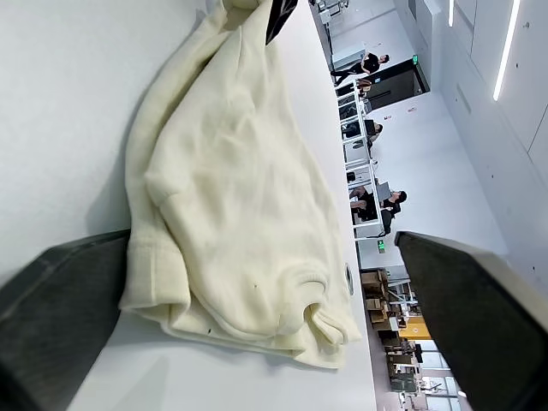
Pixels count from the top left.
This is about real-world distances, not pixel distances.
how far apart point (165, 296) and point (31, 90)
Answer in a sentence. distance from point (165, 296) to point (31, 90) is roughly 8 cm
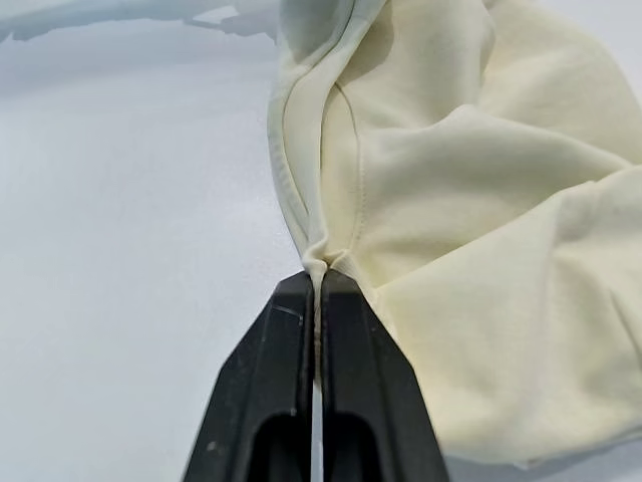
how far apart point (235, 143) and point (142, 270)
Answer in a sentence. distance from point (235, 143) to point (142, 270) is roughly 7 cm
